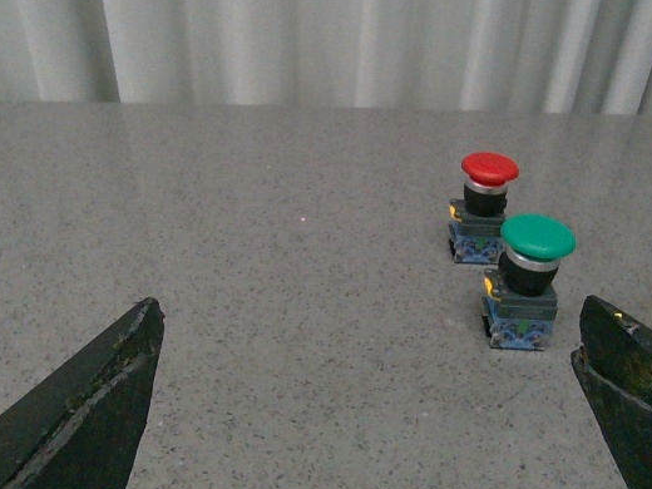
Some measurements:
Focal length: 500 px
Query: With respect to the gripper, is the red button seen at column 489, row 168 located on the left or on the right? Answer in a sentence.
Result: I'm going with right.
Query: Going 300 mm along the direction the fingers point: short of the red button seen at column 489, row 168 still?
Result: No.
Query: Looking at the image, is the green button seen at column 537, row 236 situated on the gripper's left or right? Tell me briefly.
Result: Should be right.
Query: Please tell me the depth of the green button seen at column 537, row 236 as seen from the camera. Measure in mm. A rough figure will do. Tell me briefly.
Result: Somewhere near 258 mm.
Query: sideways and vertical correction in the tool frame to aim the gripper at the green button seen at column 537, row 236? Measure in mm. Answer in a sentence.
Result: Shift 105 mm to the right and 76 mm down.
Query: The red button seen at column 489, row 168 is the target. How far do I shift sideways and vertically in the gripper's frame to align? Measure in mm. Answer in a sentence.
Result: The sideways and vertical offset from the gripper's axis to the red button seen at column 489, row 168 is 108 mm to the right and 82 mm down.
